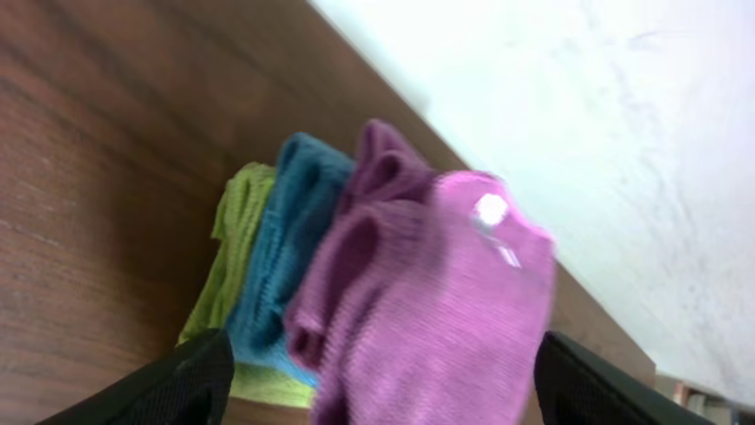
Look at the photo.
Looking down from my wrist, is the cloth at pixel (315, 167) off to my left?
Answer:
yes
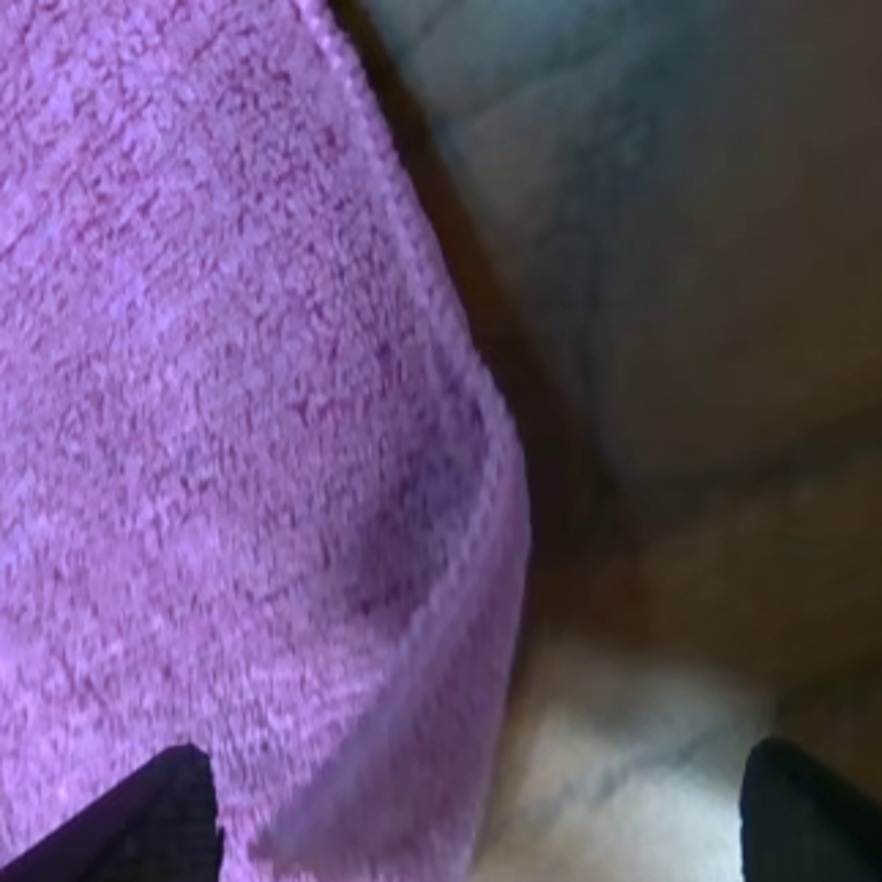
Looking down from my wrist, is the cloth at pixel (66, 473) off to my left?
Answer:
yes
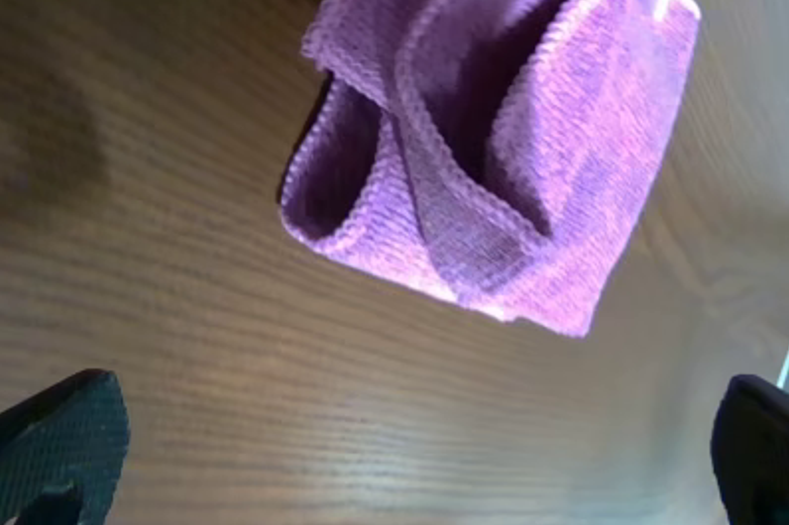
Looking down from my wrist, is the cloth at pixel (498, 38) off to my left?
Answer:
no
